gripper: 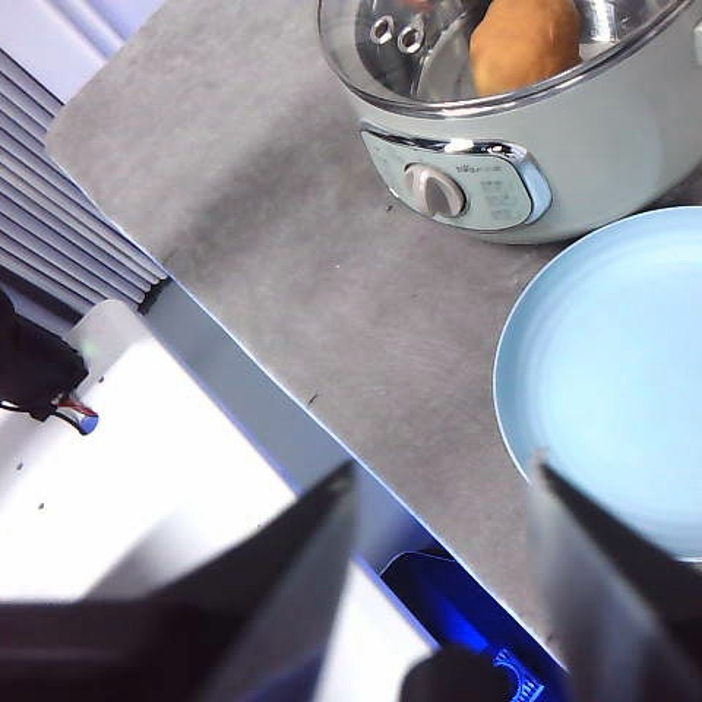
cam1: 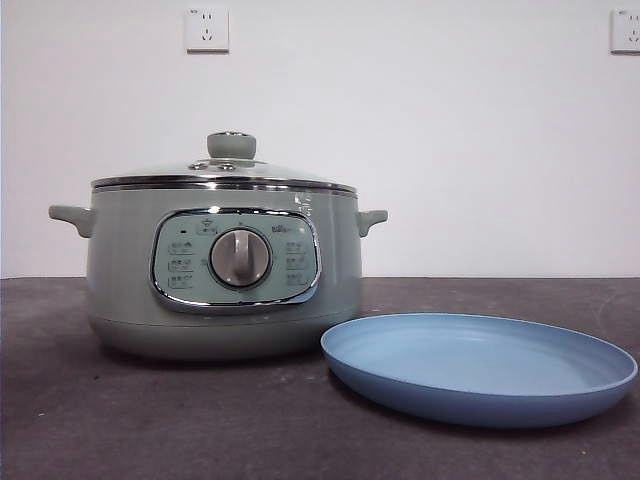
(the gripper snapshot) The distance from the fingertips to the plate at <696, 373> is 27 centimetres.
